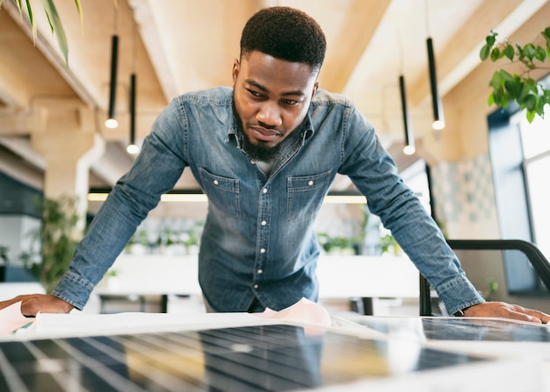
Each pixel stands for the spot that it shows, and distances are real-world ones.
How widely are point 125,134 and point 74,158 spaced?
706 mm

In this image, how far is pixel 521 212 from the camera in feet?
16.3

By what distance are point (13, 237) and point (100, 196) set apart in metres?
5.70

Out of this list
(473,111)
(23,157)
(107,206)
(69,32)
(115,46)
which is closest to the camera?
(107,206)

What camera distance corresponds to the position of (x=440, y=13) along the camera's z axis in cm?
429

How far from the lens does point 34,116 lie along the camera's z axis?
595 centimetres

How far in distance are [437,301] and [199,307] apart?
11.6 feet

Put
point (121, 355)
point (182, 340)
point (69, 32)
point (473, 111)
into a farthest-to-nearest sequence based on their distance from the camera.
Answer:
point (473, 111), point (69, 32), point (182, 340), point (121, 355)

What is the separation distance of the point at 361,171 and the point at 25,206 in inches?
392

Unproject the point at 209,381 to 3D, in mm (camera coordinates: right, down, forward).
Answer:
(-37, 104, 265)

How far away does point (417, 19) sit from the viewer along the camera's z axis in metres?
4.38

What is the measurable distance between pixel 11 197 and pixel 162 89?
5463 millimetres

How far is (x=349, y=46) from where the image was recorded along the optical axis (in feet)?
15.8

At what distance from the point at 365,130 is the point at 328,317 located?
655 mm

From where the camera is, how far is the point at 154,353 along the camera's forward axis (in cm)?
34

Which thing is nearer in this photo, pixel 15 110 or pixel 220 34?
pixel 220 34

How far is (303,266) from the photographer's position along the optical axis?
4.21ft

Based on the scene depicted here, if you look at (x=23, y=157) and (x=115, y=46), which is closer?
(x=115, y=46)

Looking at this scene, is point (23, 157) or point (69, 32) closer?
point (69, 32)

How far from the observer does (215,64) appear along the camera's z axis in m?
5.23

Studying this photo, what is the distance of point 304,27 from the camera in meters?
1.00

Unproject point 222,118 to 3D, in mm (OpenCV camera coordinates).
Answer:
(-129, -191, 1165)

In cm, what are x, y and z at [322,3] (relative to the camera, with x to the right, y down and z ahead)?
(41, -165, 405)
